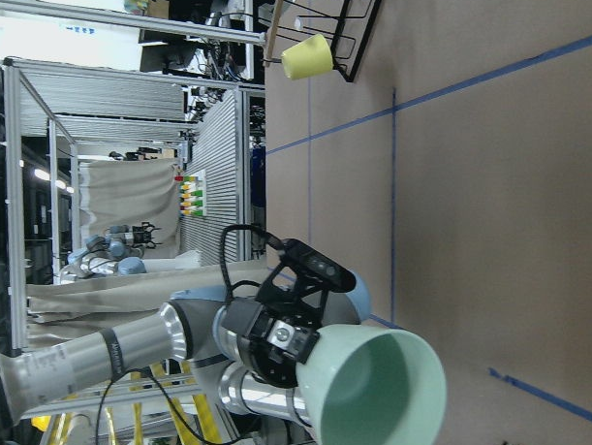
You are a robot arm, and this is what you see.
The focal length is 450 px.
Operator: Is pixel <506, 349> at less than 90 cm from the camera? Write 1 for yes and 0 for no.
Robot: 1
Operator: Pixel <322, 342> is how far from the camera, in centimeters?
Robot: 35.0 cm, roughly.
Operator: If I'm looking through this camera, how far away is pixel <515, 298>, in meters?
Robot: It's roughly 0.562 m from the lens.
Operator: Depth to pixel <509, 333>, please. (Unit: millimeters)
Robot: That's 573 mm.
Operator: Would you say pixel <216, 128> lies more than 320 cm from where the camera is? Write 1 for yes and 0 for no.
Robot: 0
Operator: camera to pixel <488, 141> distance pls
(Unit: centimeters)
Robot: Looks like 60.2 cm.
